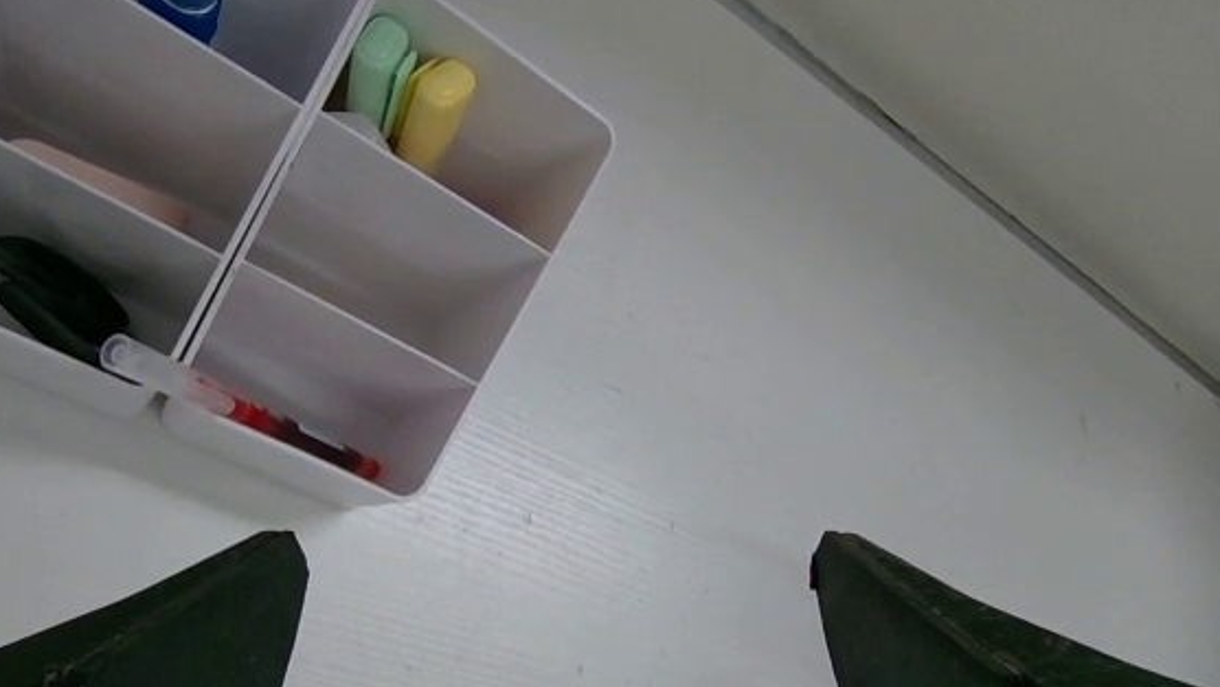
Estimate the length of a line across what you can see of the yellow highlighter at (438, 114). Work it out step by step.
Real size ≈ 2.1 cm
Opposite edges: (405, 101), (460, 124)
Apparent size = √((460 − 405)² + (124 − 101)²) = 60 px
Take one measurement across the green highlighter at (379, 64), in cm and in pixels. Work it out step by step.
Real size ≈ 3.2 cm
Opposite edges: (362, 112), (396, 22)
Apparent size = √((396 − 362)² + (112 − 22)²) = 96 px
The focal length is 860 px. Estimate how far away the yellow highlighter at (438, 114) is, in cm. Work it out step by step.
Depth = focal length × real size / apparent size = 860 × 2.1 / 60 = 30.1 cm
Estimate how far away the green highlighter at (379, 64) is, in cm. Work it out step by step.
Depth = focal length × real size / apparent size = 860 × 3.2 / 96 = 28.7 cm
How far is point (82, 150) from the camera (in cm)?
33.6
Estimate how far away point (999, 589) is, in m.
0.62
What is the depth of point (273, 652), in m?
0.14
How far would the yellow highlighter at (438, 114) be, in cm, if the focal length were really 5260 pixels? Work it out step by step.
Depth = focal length × real size / apparent size = 5260 × 2.1 / 60 = 184.1 cm
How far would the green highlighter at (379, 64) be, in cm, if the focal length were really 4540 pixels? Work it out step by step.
Depth = focal length × real size / apparent size = 4540 × 3.2 / 96 = 151.3 cm
